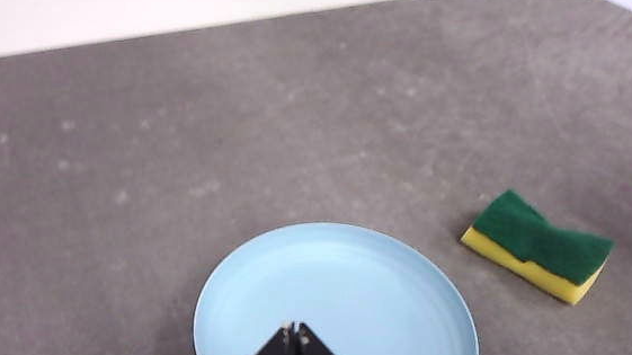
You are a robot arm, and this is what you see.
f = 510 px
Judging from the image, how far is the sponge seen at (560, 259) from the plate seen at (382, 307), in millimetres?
Best guess: 152 millimetres.
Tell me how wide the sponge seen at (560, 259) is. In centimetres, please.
roughly 5.1 centimetres
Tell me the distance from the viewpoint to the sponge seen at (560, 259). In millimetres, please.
419 millimetres.
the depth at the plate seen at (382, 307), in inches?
Its depth is about 16.1 inches.
